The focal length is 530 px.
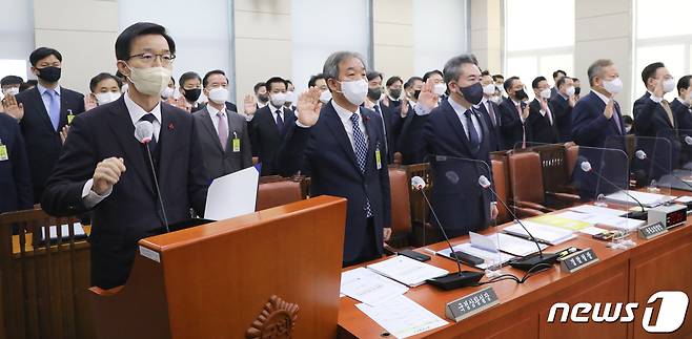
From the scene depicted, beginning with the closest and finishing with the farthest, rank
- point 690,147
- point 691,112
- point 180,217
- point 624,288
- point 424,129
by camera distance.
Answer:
1. point 180,217
2. point 624,288
3. point 424,129
4. point 690,147
5. point 691,112

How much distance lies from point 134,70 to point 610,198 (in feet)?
8.06

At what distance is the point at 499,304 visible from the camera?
1613mm

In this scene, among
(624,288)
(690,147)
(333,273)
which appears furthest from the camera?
(690,147)

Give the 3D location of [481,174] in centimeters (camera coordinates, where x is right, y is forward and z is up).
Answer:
(61, 240, -2)

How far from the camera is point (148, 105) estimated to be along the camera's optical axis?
168 centimetres

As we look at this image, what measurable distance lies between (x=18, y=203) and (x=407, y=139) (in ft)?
9.11

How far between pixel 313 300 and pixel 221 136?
2.62 meters

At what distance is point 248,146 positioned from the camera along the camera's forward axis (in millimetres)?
3609

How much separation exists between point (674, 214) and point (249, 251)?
7.49 ft

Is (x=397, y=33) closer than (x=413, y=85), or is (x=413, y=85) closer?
(x=413, y=85)

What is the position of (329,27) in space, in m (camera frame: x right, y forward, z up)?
(-0.26, 8.52, 2.30)

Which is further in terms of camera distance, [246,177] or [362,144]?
[362,144]

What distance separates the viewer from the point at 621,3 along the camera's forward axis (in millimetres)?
8484

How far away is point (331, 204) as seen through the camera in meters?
1.20

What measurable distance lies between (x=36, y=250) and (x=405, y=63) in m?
7.79

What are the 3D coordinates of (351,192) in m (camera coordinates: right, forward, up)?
(0.03, 2.40, -0.11)

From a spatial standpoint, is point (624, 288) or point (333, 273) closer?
point (333, 273)

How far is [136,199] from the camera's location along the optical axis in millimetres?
1583

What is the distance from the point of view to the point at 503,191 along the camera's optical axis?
326 centimetres

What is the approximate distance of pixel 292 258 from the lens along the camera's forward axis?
1.11 m

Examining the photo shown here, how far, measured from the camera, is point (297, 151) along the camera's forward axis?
7.82 ft

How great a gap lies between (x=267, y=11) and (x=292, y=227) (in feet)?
23.3
